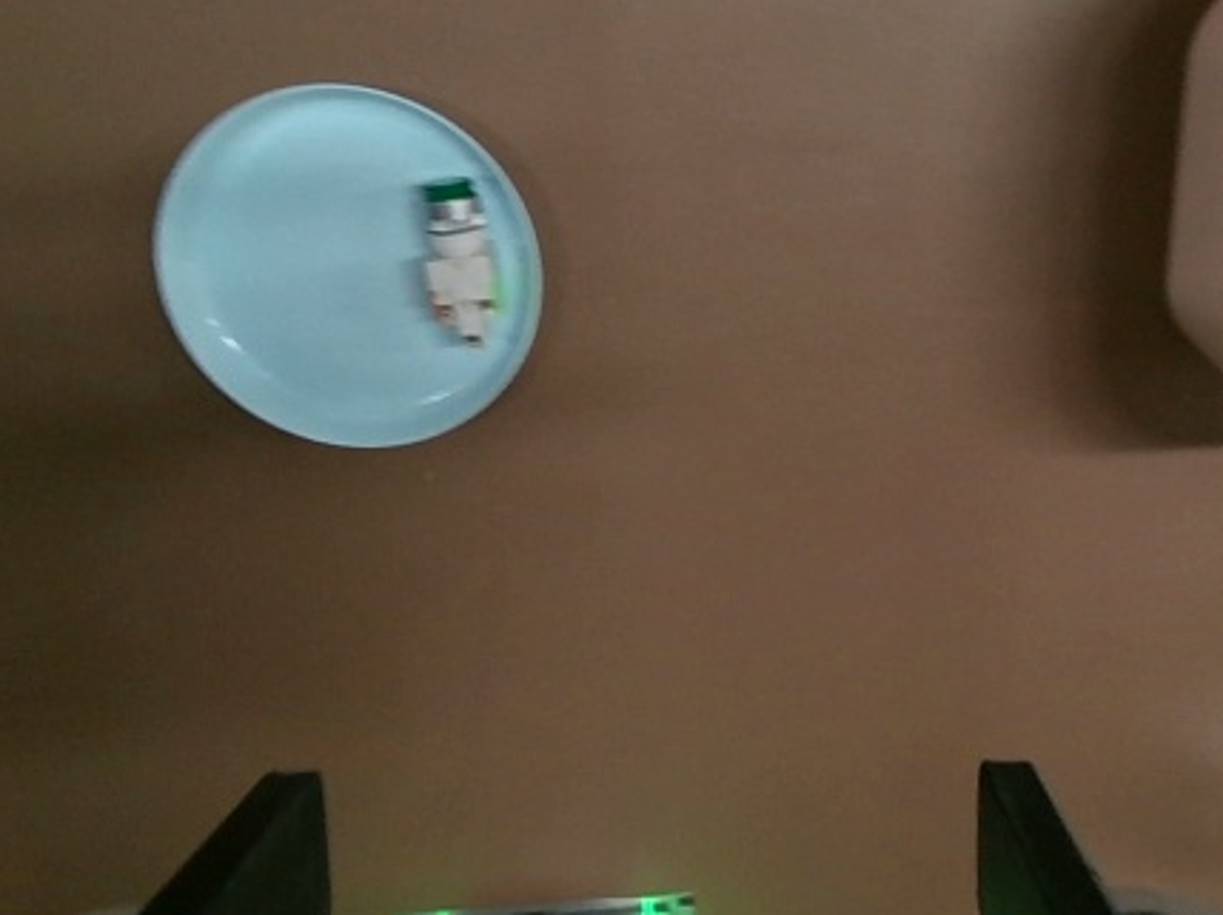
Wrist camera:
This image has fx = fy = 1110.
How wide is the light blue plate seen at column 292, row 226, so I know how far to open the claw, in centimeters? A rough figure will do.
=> 19
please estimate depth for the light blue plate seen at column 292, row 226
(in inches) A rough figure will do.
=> 22
